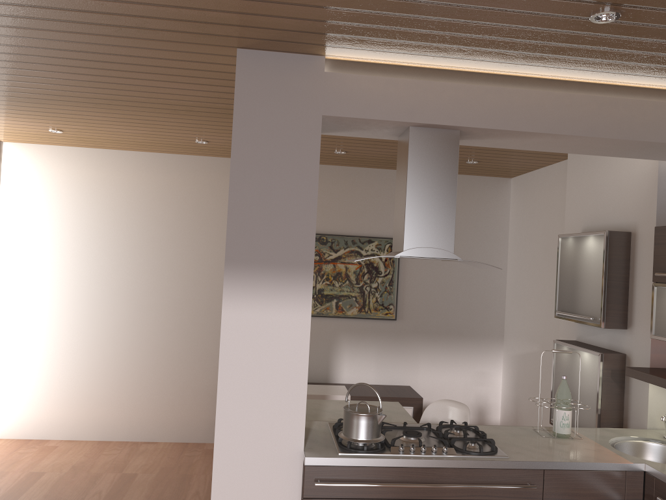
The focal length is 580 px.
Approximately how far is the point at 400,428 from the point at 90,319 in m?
3.50

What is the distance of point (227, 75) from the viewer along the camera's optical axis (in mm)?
3001

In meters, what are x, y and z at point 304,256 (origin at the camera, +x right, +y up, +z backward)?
(-0.13, -0.03, -2.62)

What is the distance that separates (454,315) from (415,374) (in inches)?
27.1

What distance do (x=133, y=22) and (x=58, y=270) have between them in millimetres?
3584

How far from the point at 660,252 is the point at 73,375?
15.9ft

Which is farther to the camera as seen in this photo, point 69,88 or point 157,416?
point 157,416

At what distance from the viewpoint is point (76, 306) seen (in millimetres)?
5326

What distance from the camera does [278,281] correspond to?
260 centimetres

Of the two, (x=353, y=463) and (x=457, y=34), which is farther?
(x=353, y=463)

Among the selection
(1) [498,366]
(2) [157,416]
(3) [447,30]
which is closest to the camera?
(3) [447,30]

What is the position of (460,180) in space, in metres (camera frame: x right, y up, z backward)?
(1.27, 0.69, -5.73)

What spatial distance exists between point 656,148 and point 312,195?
5.86 feet

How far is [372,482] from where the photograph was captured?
255cm

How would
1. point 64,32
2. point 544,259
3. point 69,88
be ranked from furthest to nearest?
point 544,259 → point 69,88 → point 64,32

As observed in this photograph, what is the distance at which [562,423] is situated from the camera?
301cm

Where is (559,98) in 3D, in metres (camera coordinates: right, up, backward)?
(1.08, 0.72, -2.76)

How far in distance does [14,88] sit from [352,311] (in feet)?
11.0

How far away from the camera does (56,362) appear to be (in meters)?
5.30

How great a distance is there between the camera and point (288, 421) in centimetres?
260

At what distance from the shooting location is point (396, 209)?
9.65ft

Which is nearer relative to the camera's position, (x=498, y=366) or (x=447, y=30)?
(x=447, y=30)

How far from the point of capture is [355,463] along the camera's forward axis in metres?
2.55
